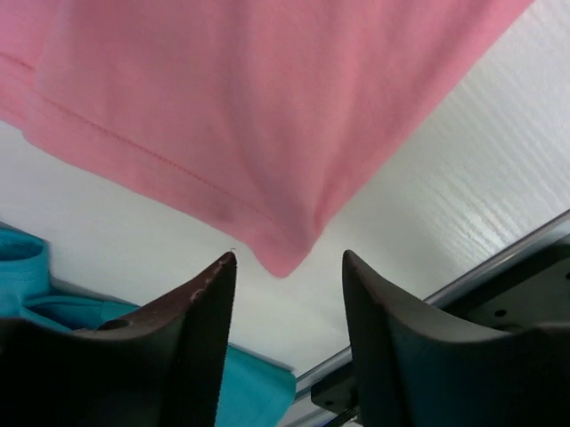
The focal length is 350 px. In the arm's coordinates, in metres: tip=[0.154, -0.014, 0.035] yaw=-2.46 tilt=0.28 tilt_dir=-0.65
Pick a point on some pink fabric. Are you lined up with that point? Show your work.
Pink fabric: pixel (246, 113)
Spot straight below the gripper: (290, 217)
Offset right in the picture ≈ -0.018 m
Offset up in the picture ≈ 0.053 m
Picture right, in the arm's axes = (cos(yaw), sin(yaw)) = (cos(-2.46), sin(-2.46)) = (-0.777, -0.630)
Picture up, in the arm's axes = (-sin(yaw), cos(yaw)) = (0.630, -0.777)
Move = offset right × picture right + offset up × picture up = -0.018 × (-0.777, -0.630) + 0.053 × (0.630, -0.777) = (0.047, -0.030) m
New position = tip + move = (0.154, -0.014) + (0.047, -0.030) = (0.201, -0.044) m
Distance to move = √(0.047² + (-0.030)²) = 0.056 m
Lined up (within 0.02 m)? 0.056 ≥ 0.02, so no
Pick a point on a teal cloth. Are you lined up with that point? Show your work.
Teal cloth: pixel (258, 389)
Spot straight below the gripper: (290, 217)
Offset right in the picture ≈ -0.023 m
Offset up in the picture ≈ -0.147 m
Picture right, in the arm's axes = (cos(yaw), sin(yaw)) = (cos(-2.46), sin(-2.46)) = (-0.777, -0.630)
Picture up, in the arm's axes = (-sin(yaw), cos(yaw)) = (0.630, -0.777)
Move = offset right × picture right + offset up × picture up = -0.023 × (-0.777, -0.630) + (-0.147) × (0.630, -0.777) = (-0.075, 0.129) m
New position = tip + move = (0.154, -0.014) + (-0.075, 0.129) = (0.079, 0.115) m
Distance to move = √((-0.075)² + 0.129²) = 0.149 m
Lined up (within 0.02 m)? 0.149 ≥ 0.02, so no
